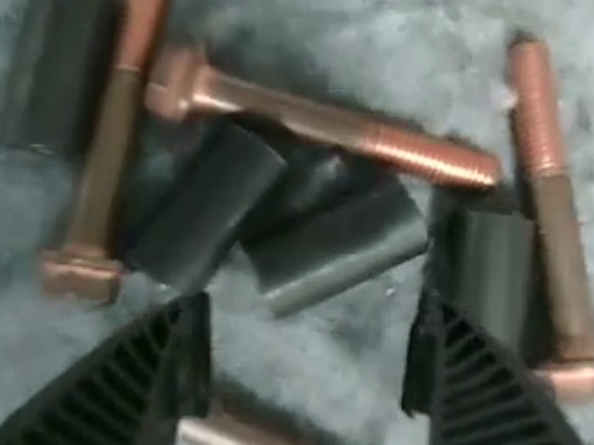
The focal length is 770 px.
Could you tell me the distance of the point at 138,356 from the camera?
0.363 feet

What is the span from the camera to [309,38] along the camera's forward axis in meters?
0.17

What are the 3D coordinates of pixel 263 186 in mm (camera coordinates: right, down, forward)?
(-7, -7, 152)

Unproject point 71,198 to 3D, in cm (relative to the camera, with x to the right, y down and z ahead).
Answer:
(-4.7, -0.5, 16.1)

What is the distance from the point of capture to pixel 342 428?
0.16 meters

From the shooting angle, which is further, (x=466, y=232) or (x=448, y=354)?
(x=466, y=232)

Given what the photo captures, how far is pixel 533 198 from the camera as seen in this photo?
0.16m

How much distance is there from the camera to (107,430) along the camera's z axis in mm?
97

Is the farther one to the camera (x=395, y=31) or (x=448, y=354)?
(x=395, y=31)

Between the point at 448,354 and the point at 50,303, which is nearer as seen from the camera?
the point at 448,354

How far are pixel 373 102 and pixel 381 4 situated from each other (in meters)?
0.02

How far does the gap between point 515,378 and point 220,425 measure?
7.0cm

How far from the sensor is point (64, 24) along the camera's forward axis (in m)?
0.15

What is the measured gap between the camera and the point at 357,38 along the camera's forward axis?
0.17 metres

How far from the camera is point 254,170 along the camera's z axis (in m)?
0.15

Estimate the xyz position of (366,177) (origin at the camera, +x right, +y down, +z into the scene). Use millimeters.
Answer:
(14, -9, 160)

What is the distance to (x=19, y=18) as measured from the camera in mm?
161

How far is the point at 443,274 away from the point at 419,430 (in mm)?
32

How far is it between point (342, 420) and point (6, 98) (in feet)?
0.31

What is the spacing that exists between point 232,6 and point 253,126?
28 millimetres

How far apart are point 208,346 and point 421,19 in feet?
0.28
